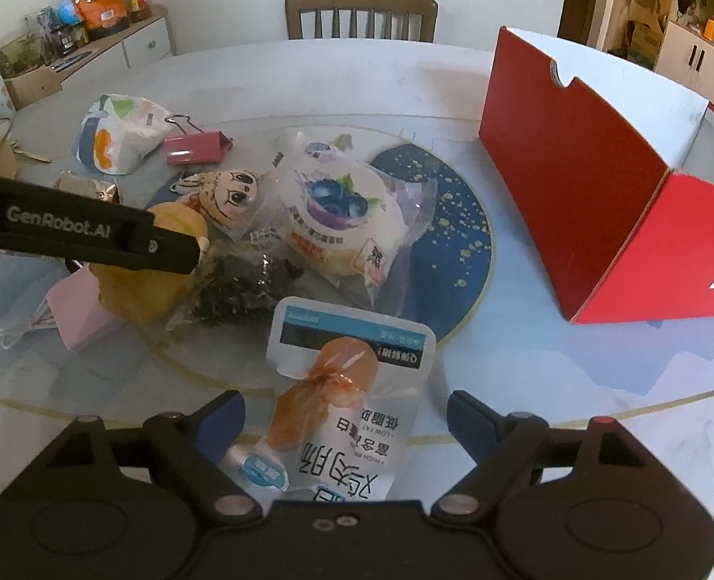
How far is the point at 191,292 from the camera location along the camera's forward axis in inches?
7.33

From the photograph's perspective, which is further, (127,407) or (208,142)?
(208,142)

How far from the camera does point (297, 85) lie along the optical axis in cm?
39.0

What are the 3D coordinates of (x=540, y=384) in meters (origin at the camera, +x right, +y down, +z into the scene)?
(0.093, 0.047, 0.172)

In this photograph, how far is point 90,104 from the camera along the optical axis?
431 millimetres

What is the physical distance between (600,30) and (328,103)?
3.032 meters

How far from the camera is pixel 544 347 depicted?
186 mm

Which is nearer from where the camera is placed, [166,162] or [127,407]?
[127,407]

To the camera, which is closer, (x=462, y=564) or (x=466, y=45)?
(x=462, y=564)

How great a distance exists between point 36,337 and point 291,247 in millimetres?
184

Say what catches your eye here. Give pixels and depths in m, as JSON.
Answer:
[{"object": "sausage snack pouch", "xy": [346, 408], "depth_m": 0.146}]

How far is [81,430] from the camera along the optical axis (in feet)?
0.227

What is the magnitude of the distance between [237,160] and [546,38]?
281 mm

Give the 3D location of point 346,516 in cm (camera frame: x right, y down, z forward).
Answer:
(-0.2, 3.7, 5.4)

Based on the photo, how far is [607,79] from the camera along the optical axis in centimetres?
25.8

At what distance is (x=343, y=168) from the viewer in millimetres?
198

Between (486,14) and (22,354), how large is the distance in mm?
1375

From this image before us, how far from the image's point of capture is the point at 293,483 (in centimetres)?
12.9
